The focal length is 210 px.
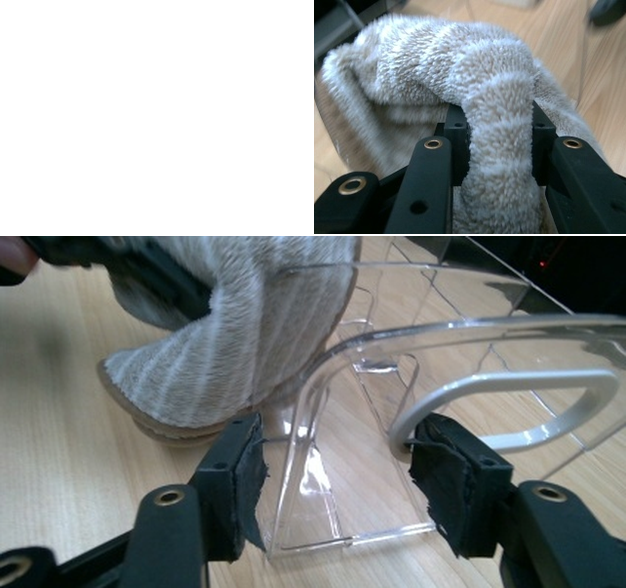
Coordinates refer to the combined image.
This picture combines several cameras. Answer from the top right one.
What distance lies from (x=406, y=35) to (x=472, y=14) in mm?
331

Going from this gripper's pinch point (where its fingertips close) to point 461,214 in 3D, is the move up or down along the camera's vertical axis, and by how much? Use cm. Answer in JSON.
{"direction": "down", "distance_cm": 3.4}

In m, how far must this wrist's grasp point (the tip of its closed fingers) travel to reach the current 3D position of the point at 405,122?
0.048

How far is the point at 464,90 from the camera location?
8.4 cm

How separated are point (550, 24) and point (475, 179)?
28.9cm

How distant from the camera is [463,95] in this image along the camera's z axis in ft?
0.278

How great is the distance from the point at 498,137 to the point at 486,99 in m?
0.015

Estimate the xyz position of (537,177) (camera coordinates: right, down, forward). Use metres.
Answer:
(0.027, 0.024, 0.082)

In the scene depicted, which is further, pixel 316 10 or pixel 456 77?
pixel 316 10

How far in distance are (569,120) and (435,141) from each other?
6.2 cm

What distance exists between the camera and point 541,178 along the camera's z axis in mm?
82

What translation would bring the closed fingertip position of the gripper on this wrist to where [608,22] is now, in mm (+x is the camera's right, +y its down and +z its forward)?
(68, -58, 10)

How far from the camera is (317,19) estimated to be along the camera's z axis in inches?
66.56

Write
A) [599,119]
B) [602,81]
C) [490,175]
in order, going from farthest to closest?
[602,81] → [599,119] → [490,175]

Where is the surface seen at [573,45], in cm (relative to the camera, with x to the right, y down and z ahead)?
(12.7, -8.9, 25.7)

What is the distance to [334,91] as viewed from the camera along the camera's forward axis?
0.107 metres

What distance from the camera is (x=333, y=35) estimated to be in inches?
69.11

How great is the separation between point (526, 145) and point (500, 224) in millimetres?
29

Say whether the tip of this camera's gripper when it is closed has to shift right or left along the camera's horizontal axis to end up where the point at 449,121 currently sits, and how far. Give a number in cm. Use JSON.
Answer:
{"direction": "left", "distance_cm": 2.1}

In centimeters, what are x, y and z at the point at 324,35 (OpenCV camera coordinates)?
(-117.3, -65.6, 172.4)

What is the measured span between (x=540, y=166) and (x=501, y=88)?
34 mm

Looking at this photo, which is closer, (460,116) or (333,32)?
(460,116)

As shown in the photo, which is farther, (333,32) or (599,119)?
(333,32)

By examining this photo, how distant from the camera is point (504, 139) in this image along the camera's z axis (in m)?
0.076

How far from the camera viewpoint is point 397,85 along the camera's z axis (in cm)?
9.9

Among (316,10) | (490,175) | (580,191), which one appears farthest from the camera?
(316,10)

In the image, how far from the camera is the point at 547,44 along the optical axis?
0.273 m
